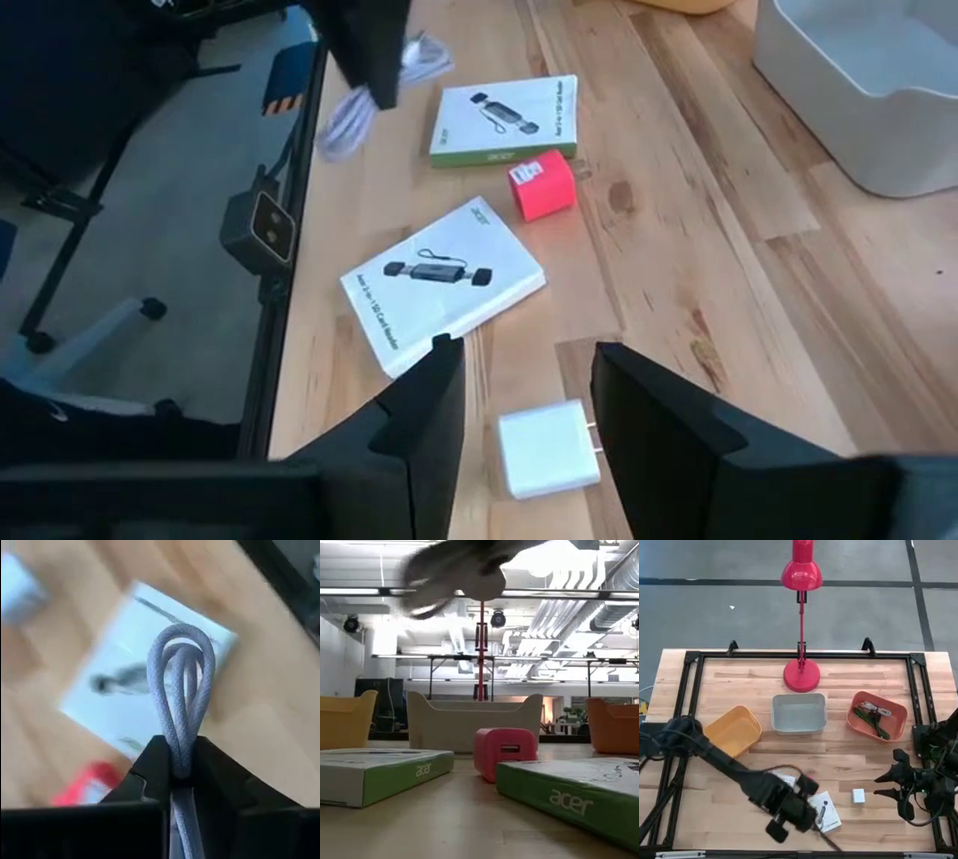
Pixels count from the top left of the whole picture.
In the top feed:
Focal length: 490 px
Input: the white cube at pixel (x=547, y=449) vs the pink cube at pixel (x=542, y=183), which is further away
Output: Farther: the pink cube
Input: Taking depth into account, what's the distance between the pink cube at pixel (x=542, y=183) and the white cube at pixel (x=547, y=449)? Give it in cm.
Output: Close to 16.9 cm.
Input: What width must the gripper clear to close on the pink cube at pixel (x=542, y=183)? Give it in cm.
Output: About 4.1 cm.
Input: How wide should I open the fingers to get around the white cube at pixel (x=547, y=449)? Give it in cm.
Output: Somewhere near 4.3 cm.
